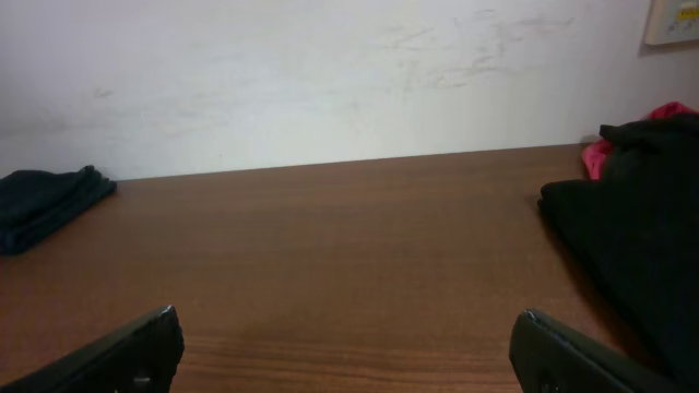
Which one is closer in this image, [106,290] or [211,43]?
[106,290]

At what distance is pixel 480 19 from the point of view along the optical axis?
0.509 metres

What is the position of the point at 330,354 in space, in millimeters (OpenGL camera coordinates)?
(-13, -132, -294)

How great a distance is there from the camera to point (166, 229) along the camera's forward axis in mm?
520

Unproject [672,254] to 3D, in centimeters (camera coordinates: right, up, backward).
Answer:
(28.7, -5.3, -30.9)

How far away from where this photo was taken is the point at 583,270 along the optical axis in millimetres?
335

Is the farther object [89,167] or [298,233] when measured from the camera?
[89,167]

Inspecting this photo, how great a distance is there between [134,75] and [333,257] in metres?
0.499

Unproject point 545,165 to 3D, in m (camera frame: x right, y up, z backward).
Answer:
(0.299, 0.045, -0.528)

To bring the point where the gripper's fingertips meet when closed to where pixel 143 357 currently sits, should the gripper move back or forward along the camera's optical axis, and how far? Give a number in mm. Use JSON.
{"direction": "back", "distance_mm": 17}

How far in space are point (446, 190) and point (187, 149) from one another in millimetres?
483

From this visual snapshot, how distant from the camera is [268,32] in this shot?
552 millimetres

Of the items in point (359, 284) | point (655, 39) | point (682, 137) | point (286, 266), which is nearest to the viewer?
point (359, 284)

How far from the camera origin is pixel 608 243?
1.076 ft

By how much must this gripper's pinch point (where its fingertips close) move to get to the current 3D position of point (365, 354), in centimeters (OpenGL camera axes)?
(1.6, -9.5, -19.4)

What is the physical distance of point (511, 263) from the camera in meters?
0.356

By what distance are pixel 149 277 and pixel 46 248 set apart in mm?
236

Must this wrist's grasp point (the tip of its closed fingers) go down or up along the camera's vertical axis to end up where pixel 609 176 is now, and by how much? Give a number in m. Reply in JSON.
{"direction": "up", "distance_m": 0.059}

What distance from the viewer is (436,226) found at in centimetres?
43.1

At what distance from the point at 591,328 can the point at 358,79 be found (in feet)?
1.468

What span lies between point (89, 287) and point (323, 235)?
29.0 centimetres

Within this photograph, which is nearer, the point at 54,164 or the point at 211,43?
the point at 211,43

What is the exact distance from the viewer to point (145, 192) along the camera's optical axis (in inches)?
25.66

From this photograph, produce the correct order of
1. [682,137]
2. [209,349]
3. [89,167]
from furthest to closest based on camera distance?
1. [89,167]
2. [682,137]
3. [209,349]

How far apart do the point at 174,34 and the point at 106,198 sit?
32.8cm

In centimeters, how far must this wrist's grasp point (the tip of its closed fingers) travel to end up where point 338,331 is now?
23.5

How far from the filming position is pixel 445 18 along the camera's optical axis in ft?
1.682
